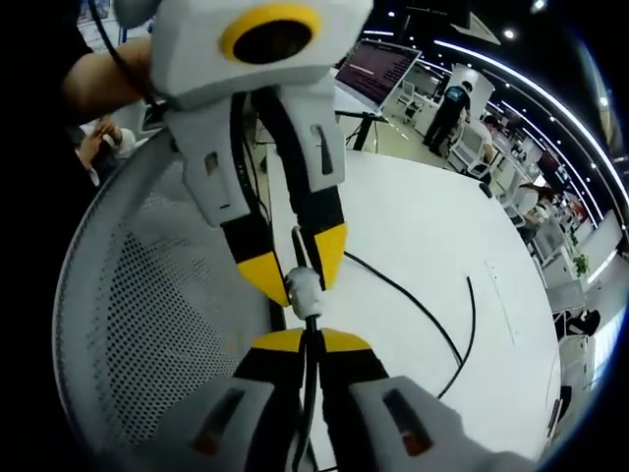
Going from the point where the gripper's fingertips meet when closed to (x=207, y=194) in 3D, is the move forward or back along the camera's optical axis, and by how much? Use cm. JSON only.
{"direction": "back", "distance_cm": 4.5}

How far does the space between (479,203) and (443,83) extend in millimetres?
5417

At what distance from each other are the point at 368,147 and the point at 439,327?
8.387 ft

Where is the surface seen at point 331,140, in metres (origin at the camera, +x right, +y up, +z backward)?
(0.008, 0.046, -0.090)

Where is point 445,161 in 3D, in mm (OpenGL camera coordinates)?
(2329, 1356, -2957)

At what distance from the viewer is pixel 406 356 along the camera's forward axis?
0.879 ft

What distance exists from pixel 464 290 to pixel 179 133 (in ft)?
1.734

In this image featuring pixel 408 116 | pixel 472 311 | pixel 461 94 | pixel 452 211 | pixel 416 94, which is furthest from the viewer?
pixel 408 116

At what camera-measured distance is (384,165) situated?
0.598 meters

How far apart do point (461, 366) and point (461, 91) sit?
375.8 centimetres

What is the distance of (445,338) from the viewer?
0.295m

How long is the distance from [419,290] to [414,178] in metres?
0.411

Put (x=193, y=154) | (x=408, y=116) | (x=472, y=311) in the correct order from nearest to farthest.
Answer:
(x=193, y=154) → (x=472, y=311) → (x=408, y=116)

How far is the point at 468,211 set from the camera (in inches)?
23.19

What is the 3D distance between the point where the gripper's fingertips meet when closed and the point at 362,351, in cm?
4.9

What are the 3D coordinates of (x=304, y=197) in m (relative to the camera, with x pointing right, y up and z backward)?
(-0.005, 0.021, -0.103)

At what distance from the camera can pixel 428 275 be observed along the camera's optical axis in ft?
1.229

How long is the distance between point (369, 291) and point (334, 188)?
0.855ft

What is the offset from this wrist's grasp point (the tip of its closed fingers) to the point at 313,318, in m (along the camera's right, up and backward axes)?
(-0.005, 0.016, 0.011)

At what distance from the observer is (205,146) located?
2.69 inches

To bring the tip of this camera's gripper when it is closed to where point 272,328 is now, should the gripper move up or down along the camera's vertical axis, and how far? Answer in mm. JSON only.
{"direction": "down", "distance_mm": 65}

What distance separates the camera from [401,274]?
362 millimetres

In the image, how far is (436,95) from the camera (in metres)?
3.728

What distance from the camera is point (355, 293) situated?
1.050 feet

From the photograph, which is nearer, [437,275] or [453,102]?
[437,275]

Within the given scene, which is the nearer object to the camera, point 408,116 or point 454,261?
point 454,261
